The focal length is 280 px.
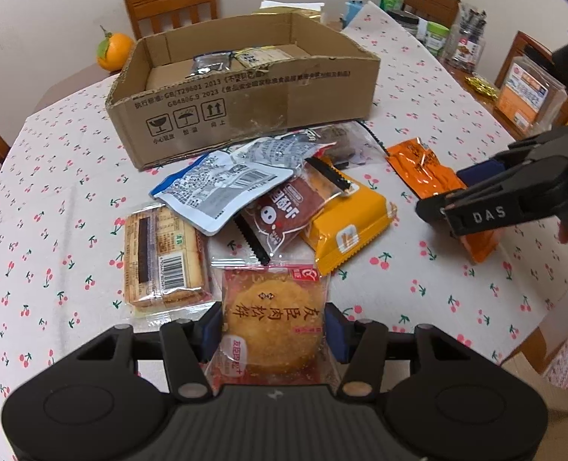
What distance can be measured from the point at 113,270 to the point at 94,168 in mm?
139

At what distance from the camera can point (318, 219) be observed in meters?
0.171

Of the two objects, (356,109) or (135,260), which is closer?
(135,260)

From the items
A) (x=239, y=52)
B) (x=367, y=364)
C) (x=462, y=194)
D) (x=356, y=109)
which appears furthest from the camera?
(x=239, y=52)

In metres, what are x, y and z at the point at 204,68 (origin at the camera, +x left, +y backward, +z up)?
(0.100, -0.304, 0.209)

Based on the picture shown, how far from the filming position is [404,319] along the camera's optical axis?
16.6 centimetres

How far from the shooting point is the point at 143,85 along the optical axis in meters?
0.298

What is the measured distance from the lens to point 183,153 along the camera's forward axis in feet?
0.792

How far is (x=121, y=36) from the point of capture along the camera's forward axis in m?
0.366

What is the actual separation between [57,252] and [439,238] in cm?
33.0

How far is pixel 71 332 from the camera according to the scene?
0.154m

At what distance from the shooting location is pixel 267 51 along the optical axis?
0.330m

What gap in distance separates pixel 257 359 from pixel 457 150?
29.6 centimetres

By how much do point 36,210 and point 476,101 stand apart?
2.114 feet

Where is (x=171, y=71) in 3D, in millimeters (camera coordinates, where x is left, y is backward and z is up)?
(162, -338, 235)

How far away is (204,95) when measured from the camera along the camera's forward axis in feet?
0.659

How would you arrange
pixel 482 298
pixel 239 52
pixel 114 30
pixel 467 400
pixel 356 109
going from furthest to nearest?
1. pixel 114 30
2. pixel 239 52
3. pixel 356 109
4. pixel 482 298
5. pixel 467 400

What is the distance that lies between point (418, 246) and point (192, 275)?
0.536 feet

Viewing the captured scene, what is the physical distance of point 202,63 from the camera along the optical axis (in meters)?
0.311

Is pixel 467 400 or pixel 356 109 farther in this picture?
pixel 356 109

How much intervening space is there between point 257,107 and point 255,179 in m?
0.088

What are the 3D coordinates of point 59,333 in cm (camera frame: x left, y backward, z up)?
(17.2, -15.2, -7.7)
